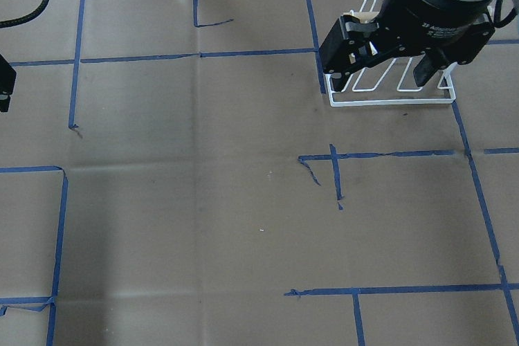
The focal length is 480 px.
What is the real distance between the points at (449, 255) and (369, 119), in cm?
27.3
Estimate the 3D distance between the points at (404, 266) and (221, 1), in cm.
64.1
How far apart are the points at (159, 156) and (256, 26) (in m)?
0.35
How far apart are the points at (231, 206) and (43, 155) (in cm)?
36.5
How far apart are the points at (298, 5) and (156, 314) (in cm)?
69.5
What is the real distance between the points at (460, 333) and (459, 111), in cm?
40.4
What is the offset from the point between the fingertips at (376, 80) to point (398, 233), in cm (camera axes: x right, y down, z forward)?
14.3, 20.5, 27.1
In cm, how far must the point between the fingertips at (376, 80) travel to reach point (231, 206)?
37.2
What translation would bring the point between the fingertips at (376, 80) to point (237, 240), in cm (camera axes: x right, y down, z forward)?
-12.5, 21.9, 28.7
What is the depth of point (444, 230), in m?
0.81
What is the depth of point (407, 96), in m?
0.91
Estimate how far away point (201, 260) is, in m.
0.81
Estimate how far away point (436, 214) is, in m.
0.82
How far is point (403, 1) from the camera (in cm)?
39.2
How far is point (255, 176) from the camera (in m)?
0.87
